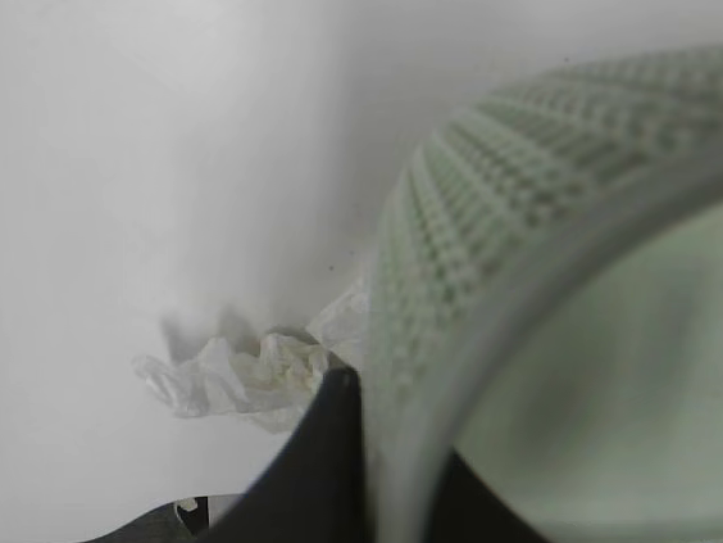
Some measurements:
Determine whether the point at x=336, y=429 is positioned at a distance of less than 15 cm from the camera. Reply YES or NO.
YES
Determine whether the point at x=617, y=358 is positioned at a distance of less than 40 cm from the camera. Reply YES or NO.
YES
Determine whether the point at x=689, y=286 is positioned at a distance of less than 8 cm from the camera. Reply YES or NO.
NO
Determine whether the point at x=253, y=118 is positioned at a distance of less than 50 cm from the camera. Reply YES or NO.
YES
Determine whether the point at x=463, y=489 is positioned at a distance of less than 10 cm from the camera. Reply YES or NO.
YES
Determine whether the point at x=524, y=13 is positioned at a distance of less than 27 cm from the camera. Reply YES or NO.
YES
